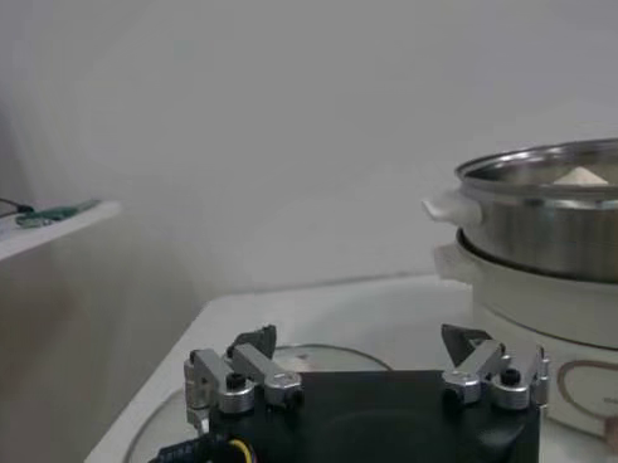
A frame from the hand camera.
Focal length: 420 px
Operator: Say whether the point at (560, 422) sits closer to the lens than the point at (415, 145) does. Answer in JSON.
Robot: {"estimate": true}
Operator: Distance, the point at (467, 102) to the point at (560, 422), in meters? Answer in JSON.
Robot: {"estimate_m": 0.498}
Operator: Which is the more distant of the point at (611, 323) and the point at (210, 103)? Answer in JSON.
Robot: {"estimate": "point at (210, 103)"}
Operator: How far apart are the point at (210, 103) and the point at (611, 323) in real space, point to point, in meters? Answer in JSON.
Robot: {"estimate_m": 0.639}
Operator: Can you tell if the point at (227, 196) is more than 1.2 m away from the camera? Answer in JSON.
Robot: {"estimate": false}
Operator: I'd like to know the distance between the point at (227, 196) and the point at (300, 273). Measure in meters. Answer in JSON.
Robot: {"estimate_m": 0.191}
